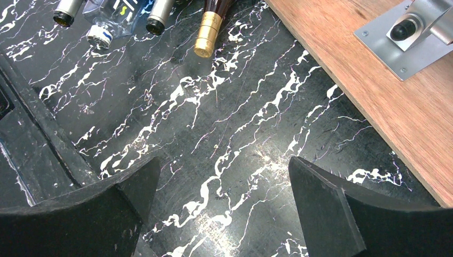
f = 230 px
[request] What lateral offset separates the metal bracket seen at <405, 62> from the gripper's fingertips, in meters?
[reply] For the metal bracket seen at <405, 62>: 0.251 m to the right.
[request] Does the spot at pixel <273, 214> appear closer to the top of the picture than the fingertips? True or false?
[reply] False.
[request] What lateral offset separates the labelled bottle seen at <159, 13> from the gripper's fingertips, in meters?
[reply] For the labelled bottle seen at <159, 13>: 0.099 m to the left.
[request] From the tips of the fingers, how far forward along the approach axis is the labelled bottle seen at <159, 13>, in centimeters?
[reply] Approximately 29.0 cm.
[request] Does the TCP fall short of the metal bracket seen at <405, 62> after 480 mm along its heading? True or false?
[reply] false
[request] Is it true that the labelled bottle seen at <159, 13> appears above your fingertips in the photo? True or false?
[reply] True.
